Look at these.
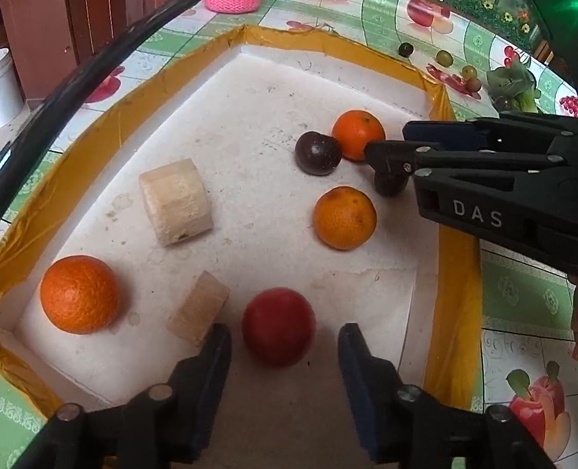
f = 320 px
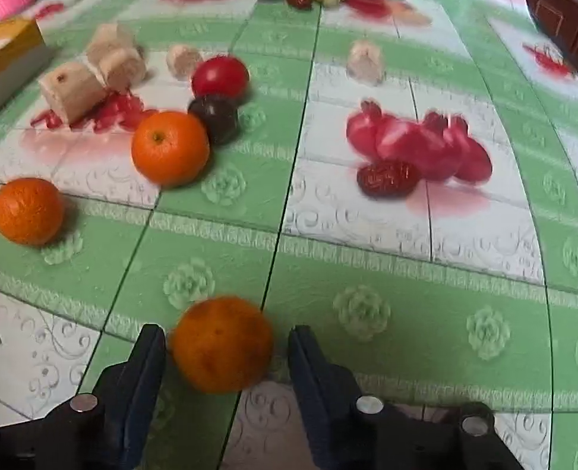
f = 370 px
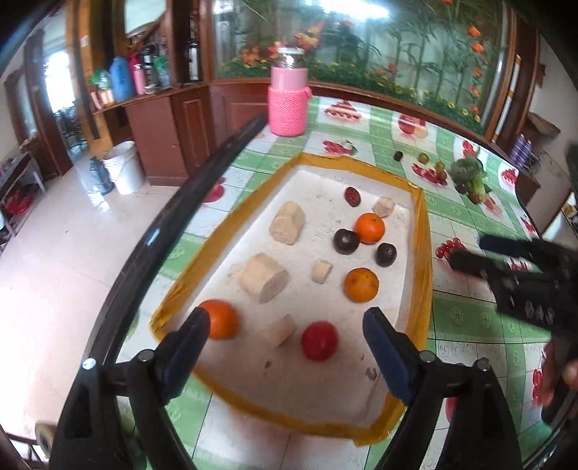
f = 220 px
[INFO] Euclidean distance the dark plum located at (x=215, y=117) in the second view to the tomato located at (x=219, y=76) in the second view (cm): 3.1
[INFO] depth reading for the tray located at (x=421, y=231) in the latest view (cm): 21.3
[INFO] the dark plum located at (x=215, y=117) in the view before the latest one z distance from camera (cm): 16.2
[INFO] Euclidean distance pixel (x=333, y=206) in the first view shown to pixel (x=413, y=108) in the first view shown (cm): 16.7
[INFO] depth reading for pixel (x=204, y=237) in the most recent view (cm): 24.0
